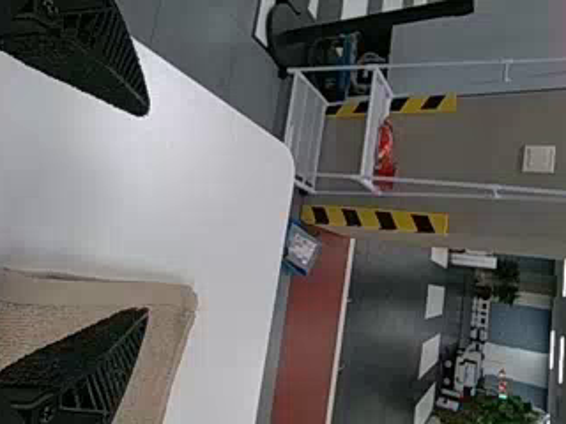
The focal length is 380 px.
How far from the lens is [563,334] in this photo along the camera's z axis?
984.0 cm

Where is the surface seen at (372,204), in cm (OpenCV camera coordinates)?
(46.4, -4.1, 197.2)

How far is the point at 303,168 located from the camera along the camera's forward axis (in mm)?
2111

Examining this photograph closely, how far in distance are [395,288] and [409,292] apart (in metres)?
0.71

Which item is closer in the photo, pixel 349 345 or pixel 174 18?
pixel 174 18

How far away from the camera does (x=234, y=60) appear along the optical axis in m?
1.67

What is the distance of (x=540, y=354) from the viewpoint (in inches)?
486.51

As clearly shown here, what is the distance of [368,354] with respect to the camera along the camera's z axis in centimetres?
362.8

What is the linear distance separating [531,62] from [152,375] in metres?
1.98

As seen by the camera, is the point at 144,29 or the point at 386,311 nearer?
the point at 144,29

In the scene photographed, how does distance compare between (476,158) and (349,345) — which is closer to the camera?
(476,158)

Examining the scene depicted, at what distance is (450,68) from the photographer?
1868 millimetres

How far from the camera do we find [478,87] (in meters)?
1.83

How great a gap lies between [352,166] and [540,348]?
1409.8 cm

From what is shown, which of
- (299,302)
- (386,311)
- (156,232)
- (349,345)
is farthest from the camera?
(386,311)

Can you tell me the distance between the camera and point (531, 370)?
1236.9cm

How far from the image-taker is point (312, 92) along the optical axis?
81.95 inches

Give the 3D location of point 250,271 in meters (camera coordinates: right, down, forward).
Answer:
(-0.037, 0.068, 0.442)

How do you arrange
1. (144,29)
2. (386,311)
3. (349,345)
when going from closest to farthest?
(144,29)
(349,345)
(386,311)

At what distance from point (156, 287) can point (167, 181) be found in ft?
0.30

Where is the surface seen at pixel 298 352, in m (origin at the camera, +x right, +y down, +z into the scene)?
(0.094, 0.863, 2.347)

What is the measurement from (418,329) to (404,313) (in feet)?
3.54

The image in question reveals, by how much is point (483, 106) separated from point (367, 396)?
2.96m
